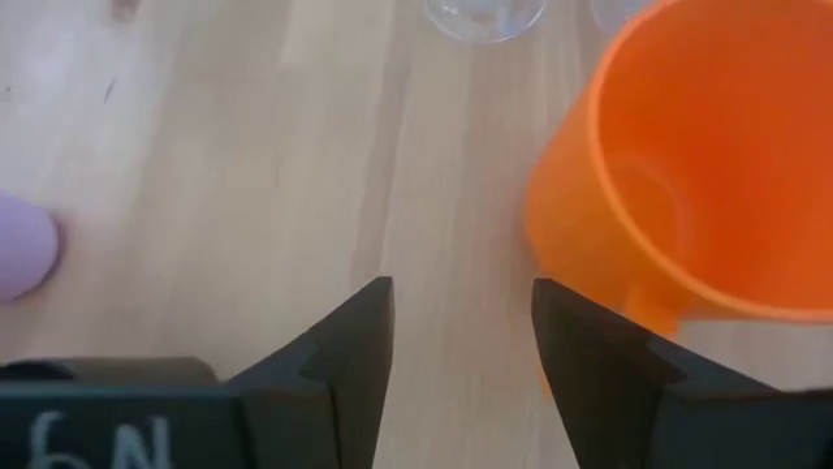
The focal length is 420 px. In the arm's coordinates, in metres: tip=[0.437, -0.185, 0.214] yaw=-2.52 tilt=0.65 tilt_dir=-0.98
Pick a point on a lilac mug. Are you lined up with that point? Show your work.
Lilac mug: at (27, 223)
Spot straight below the gripper: (425, 340)
Gap right in the image ≈ -0.291 m
Gap up in the image ≈ 0.081 m
Image right, in the arm's axes = (cos(yaw), sin(yaw)) = (cos(-2.52), sin(-2.52)) = (-0.813, -0.582)
Image up, in the arm's axes = (-sin(yaw), cos(yaw)) = (0.582, -0.813)
Move = gap right × image right + gap up × image up = -0.291 × (-0.813, -0.582) + 0.081 × (0.582, -0.813) = (0.284, 0.104) m
Target = tip + move = (0.437, -0.185) + (0.284, 0.104) = (0.721, -0.081) m
Distance to move = √(0.284² + 0.104²) = 0.302 m
Lined up (within 0.02 m)? 0.302 ≥ 0.02, so no
